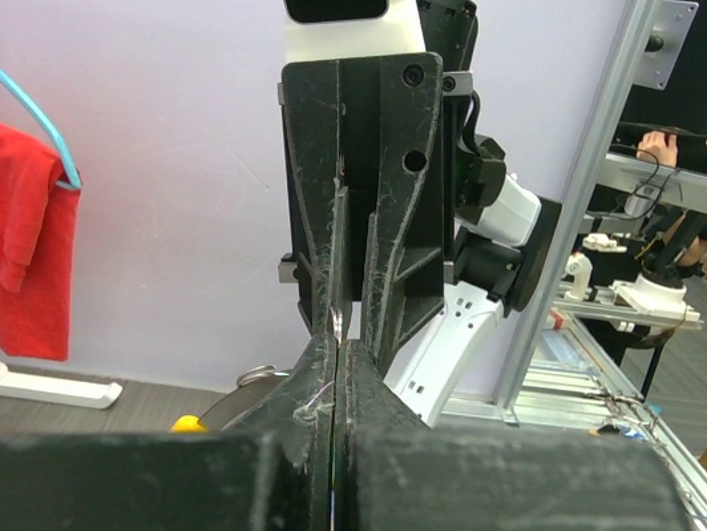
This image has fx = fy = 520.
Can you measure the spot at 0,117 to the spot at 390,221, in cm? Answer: Around 69.9 centimetres, point to point.
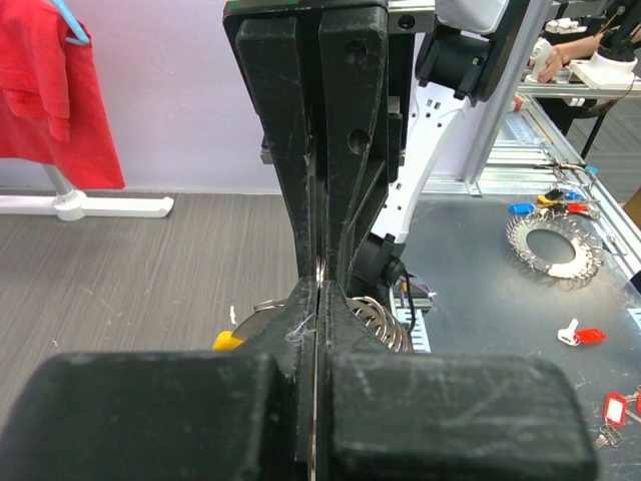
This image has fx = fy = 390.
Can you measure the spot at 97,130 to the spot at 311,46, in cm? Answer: Around 48.7 centimetres, point to point.
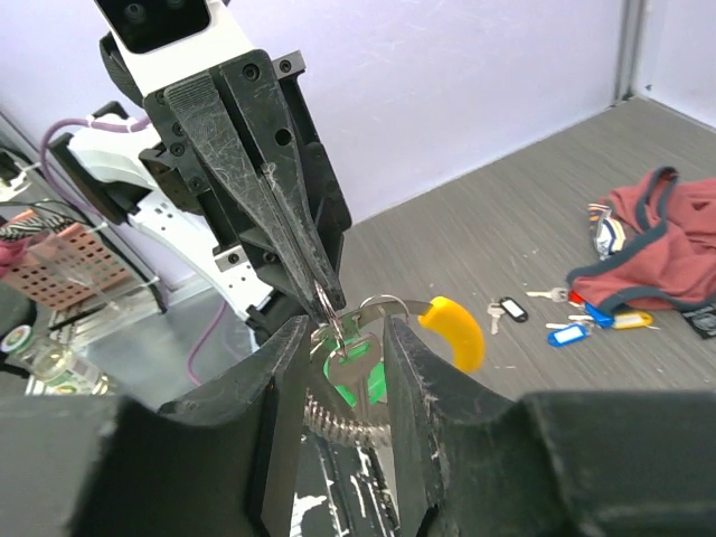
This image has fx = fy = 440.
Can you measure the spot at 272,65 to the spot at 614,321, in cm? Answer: Around 53.0 centimetres, point to point.
